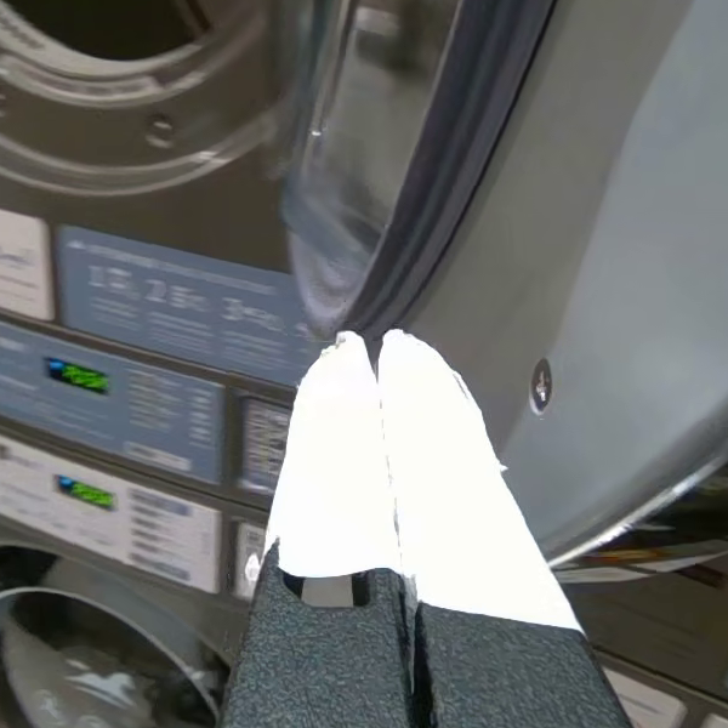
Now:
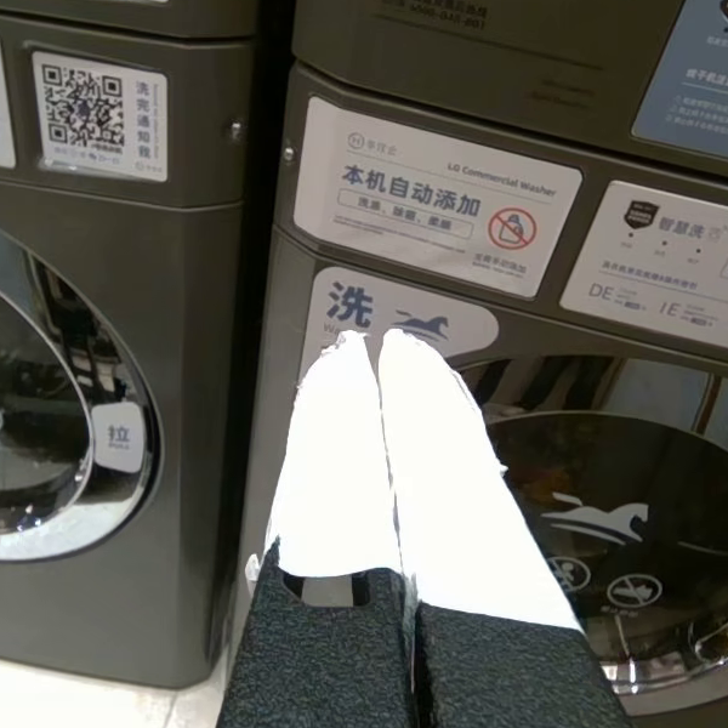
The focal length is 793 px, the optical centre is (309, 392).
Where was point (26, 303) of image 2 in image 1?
[205, 683]
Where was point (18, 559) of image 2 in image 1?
out of view
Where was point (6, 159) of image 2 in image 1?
[210, 587]
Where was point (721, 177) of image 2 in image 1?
out of view
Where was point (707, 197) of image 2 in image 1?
out of view
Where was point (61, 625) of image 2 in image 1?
out of view
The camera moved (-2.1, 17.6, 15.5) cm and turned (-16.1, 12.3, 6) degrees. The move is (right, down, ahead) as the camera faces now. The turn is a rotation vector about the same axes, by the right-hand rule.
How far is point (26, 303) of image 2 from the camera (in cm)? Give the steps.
Same point in image 1: (205, 683)
Lens distortion: small
With the camera's turn undone = (205, 683) rotated by (16.1, -12.3, -6) degrees = (56, 473)
Disparity in y = 473 - 303 = 170 px
Pixels from centre = 473 - 392 = 81 px
Depth = (focal length * move down - pixels from centre * move ahead) / disparity = (793 * 17.6 - 81 * 15.5) / 170 = (13956.8 - 1255.5) / 170 = 12701.3 / 170 = 74.7 cm
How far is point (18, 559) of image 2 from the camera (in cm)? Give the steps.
Same point in image 1: out of view, so can't triangulate
Depth ≈ 100.4 cm
